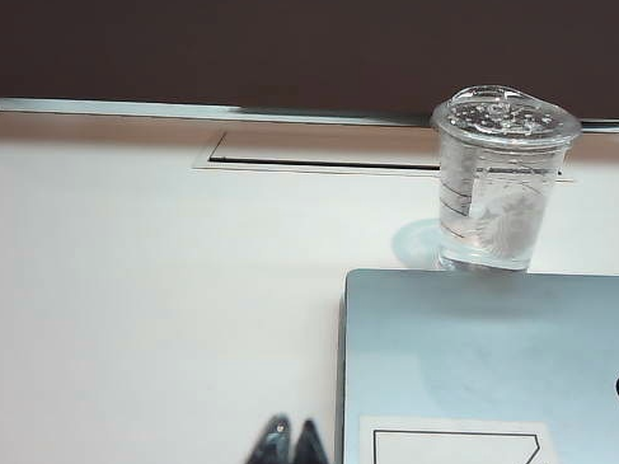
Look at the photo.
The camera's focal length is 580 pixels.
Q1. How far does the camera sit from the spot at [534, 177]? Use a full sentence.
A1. Seen from the camera, the spot at [534, 177] lies at a depth of 354 millimeters.

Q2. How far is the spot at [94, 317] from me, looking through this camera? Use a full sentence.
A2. The camera sees the spot at [94, 317] at a depth of 386 millimeters.

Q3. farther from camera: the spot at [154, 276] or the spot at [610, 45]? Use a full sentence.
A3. Checking the spot at [154, 276] against the spot at [610, 45], the farther from the camera turns out to be the spot at [610, 45].

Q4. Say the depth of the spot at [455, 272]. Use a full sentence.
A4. The depth of the spot at [455, 272] is 394 millimeters.

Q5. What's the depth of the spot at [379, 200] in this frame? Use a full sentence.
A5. The camera's distance to the spot at [379, 200] comes out to 534 millimeters.

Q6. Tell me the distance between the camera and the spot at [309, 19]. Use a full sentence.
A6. The spot at [309, 19] is at a depth of 638 millimeters.

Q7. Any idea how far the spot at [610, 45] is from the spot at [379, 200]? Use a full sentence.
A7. Between the spot at [610, 45] and the spot at [379, 200], the distance is 346 millimeters.

